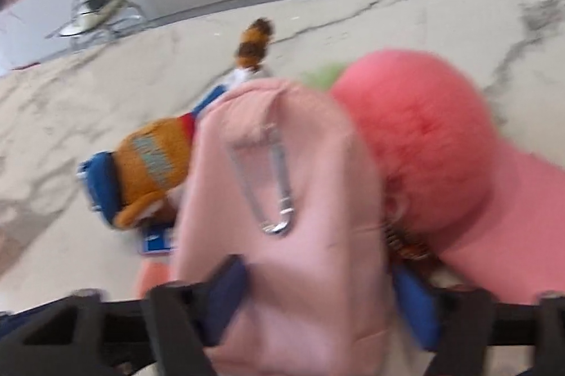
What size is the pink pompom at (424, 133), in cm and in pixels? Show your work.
Physical size ≈ 8.0 cm
Edge pixels: (386, 50), (464, 219)
Size in the image = √((464 − 386)² + (219 − 50)²) = 186 px
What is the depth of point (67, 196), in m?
0.290
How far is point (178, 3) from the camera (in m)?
1.451
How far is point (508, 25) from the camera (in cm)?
31.7
